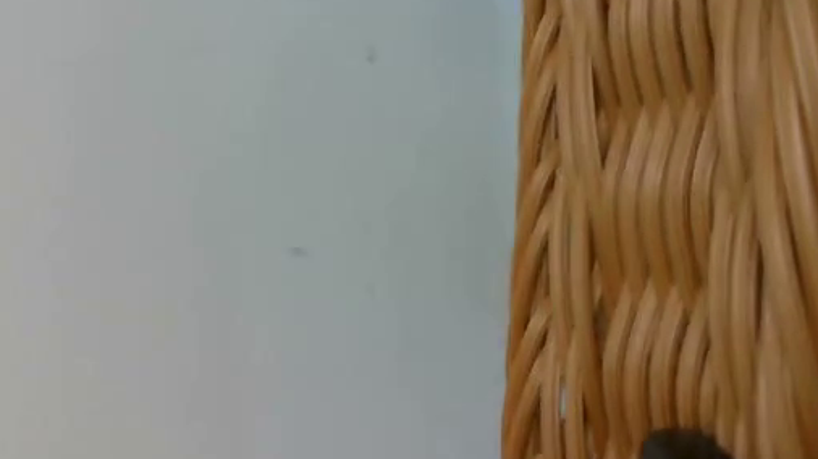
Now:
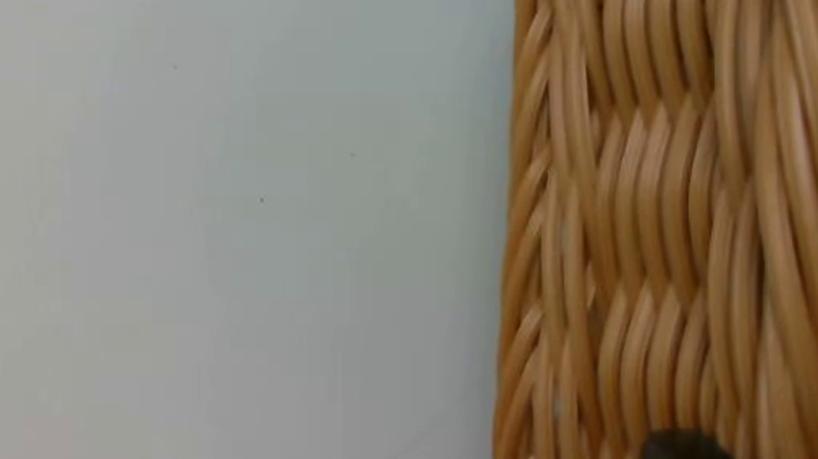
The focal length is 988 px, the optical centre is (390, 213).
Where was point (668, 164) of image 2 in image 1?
moved
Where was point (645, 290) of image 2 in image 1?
moved
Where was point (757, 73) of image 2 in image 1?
moved
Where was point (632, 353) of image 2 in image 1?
moved
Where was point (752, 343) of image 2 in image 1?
moved
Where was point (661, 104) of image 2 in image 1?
moved
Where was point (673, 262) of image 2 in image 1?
moved
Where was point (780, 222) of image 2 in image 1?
moved
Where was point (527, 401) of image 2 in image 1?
moved
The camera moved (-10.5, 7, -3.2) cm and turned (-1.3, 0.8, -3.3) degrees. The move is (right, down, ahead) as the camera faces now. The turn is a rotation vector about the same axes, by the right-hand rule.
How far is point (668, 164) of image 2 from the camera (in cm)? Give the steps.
Match in image 1: it moved, so can't triangulate
Depth ≈ 12.1 cm
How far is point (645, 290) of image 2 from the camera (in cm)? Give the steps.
Match in image 1: it moved, so can't triangulate
Depth ≈ 12.2 cm
